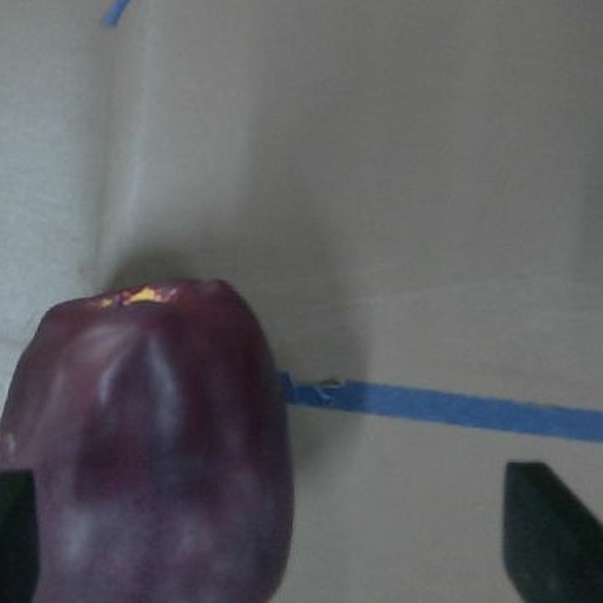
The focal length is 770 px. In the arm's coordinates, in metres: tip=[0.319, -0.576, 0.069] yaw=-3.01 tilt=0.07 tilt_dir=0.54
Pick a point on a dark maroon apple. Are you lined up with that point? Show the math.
Dark maroon apple: at (144, 413)
Where the gripper would land: (264, 415)
Error right in the image: about -0.029 m
Error up in the image: about 0.005 m
Image right, in the arm's axes = (cos(yaw), sin(yaw)) = (cos(-3.01), sin(-3.01)) = (-0.991, -0.131)
Image up, in the arm's axes = (-sin(yaw), cos(yaw)) = (0.131, -0.991)
Move = error right * image right + error up * image up = -0.029 * (-0.991, -0.131) + 0.005 * (0.131, -0.991) = (0.029, -0.001) m
Target = tip + move = (0.319, -0.576) + (0.029, -0.001) = (0.348, -0.577) m
Distance to move = sqrt(0.029^2 + (-0.001)^2) = 0.029 m
Lined up (within 0.02 m)? 0.029 >= 0.02, so no
